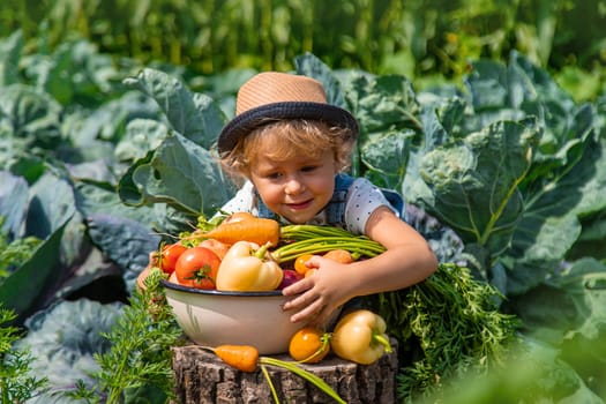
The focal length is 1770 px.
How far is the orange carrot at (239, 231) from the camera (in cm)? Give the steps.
Endpoints: (206, 234), (279, 235)
Actual span ≈ 11.7 cm
Span in the image = √((279 - 206)² + (235 - 234)²) = 73 px
Distance from the camera = focal length · actual span / span in the image = 1770 · 11.7 / 73 = 283.7 cm
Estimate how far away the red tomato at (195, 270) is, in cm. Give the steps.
Endpoints: (175, 266), (219, 266)
Actual span ≈ 6.9 cm
Span in the image = 219 - 175 = 44 px
Distance from the camera = focal length · actual span / span in the image = 1770 · 6.9 / 44 = 277.6 cm
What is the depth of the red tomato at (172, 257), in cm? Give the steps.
Endpoints: (180, 244), (163, 272)
Actual span ≈ 5.3 cm
Span in the image = √((180 - 163)² + (272 - 244)²) = 33 px
Distance from the camera = focal length · actual span / span in the image = 1770 · 5.3 / 33 = 284.3 cm
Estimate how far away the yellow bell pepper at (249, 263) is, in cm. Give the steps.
Endpoints: (217, 271), (283, 270)
Actual span ≈ 10.0 cm
Span in the image = √((283 - 217)² + (271 - 270)²) = 66 px
Distance from the camera = focal length · actual span / span in the image = 1770 · 10.0 / 66 = 268.2 cm
